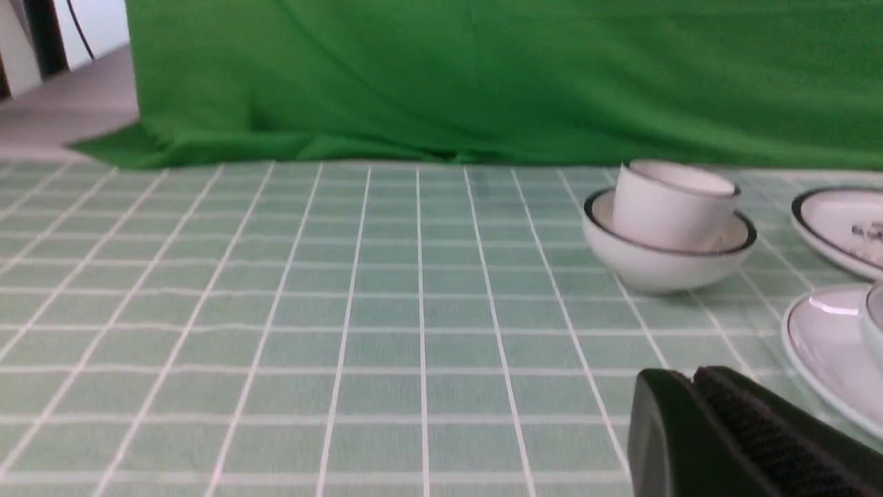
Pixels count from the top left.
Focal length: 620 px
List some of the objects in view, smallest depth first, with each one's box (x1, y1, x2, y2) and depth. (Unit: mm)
- white plate: [782, 285, 883, 440]; 382 mm
- white cup: [613, 160, 740, 251]; 394 mm
- white bowl: [583, 188, 757, 294]; 399 mm
- white plate: [791, 188, 883, 280]; 535 mm
- green cloth: [75, 0, 883, 168]; 633 mm

